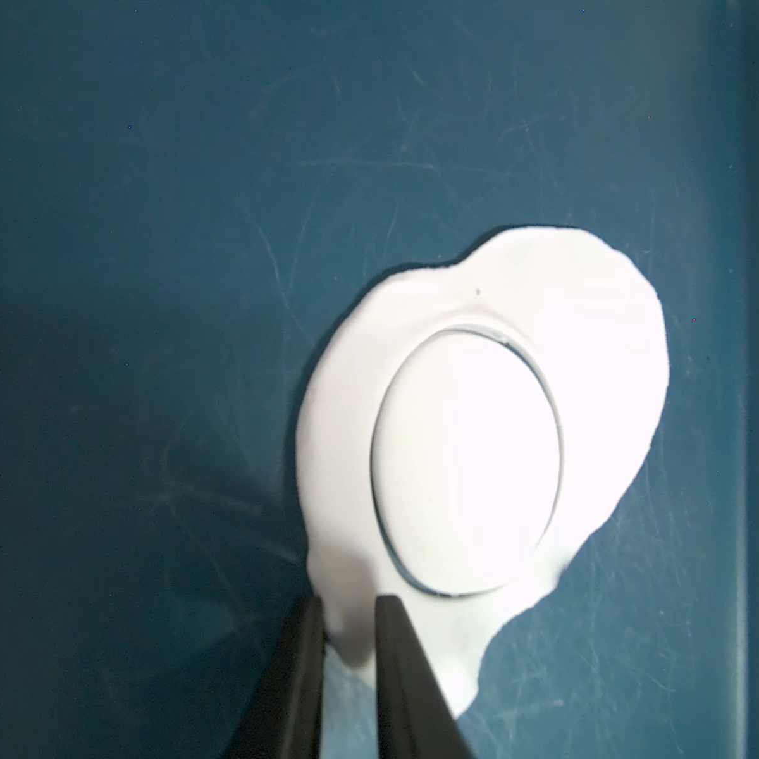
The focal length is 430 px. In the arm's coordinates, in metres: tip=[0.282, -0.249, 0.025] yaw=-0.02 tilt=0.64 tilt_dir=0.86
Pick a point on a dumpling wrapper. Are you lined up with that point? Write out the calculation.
Dumpling wrapper: at (468, 460)
Going straight down, the gripper lands at: (354, 612)
Error right in the picture ≈ 0.034 m
Error up in the picture ≈ 0.029 m
Picture right, in the arm's axes = (cos(yaw), sin(yaw)) = (cos(-0.02), sin(-0.02)) = (1.000, -0.020)
Picture up, in the arm's axes = (-sin(yaw), cos(yaw)) = (0.020, 1.000)
Move = error right * picture right + error up * picture up = 0.034 * (1.000, -0.020) + 0.029 * (0.020, 1.000) = (0.035, 0.028) m
Goal = tip + move = (0.282, -0.249) + (0.035, 0.028) = (0.317, -0.221) m
Length of the move = sqrt(0.035^2 + 0.028^2) = 0.045 m
Lined up (within 0.02 m)? 0.045 >= 0.02, so no
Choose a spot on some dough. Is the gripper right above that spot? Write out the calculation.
Dough: at (601, 342)
Going straight down, the gripper lands at: (354, 612)
Error right in the picture ≈ 0.086 m
Error up in the picture ≈ 0.059 m
Picture right, in the arm's axes = (cos(yaw), sin(yaw)) = (cos(-0.02), sin(-0.02)) = (1.000, -0.020)
Picture up, in the arm's axes = (-sin(yaw), cos(yaw)) = (0.020, 1.000)
Move = error right * picture right + error up * picture up = 0.086 * (1.000, -0.020) + 0.059 * (0.020, 1.000) = (0.087, 0.057) m
Goal = tip + move = (0.282, -0.249) + (0.087, 0.057) = (0.369, -0.192) m
Length of the move = sqrt(0.087^2 + 0.057^2) = 0.104 m
Lined up (within 0.02 m)? 0.104 >= 0.02, so no
